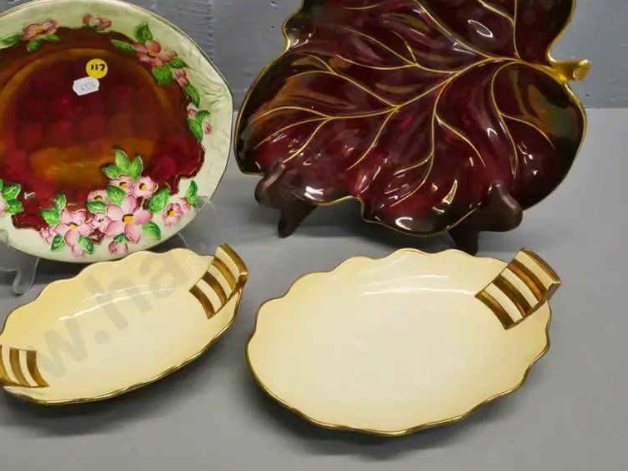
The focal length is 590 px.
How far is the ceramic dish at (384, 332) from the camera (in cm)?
47.8
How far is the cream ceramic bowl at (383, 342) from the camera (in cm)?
47.8
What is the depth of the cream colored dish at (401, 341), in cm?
47.8
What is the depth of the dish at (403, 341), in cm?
47.8
